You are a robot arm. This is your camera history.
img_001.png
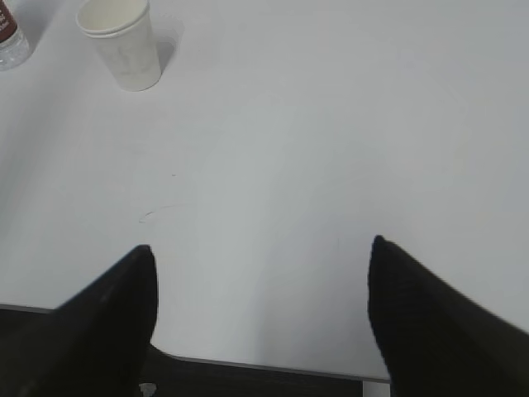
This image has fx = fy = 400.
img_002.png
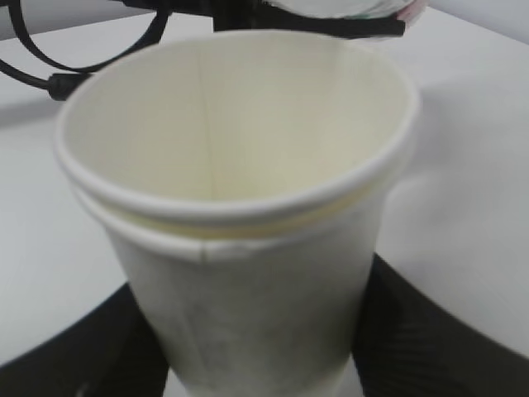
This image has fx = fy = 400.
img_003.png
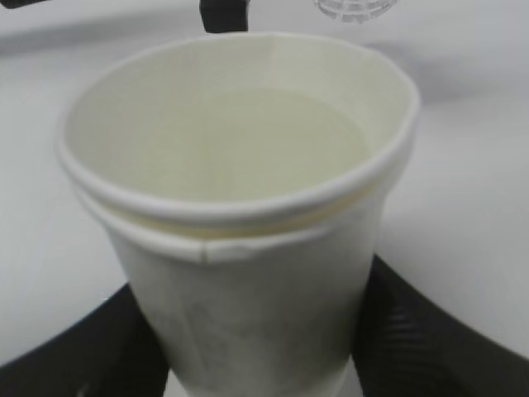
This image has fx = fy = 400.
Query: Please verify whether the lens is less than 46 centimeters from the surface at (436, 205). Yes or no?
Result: yes
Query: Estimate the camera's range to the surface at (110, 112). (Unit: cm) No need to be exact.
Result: roughly 8 centimeters
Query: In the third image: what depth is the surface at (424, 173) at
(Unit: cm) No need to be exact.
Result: roughly 23 centimeters
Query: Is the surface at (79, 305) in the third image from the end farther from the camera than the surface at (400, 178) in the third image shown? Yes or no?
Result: no
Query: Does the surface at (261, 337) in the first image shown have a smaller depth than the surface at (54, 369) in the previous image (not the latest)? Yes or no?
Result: no
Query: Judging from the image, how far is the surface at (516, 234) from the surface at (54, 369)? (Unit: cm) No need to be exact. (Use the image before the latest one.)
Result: roughly 23 centimeters
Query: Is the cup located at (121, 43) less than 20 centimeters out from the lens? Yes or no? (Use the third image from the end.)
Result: no
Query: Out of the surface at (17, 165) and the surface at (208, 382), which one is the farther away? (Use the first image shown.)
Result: the surface at (17, 165)
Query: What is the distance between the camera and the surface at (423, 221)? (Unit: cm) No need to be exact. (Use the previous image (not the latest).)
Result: roughly 24 centimeters
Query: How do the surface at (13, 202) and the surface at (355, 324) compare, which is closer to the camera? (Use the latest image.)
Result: the surface at (355, 324)
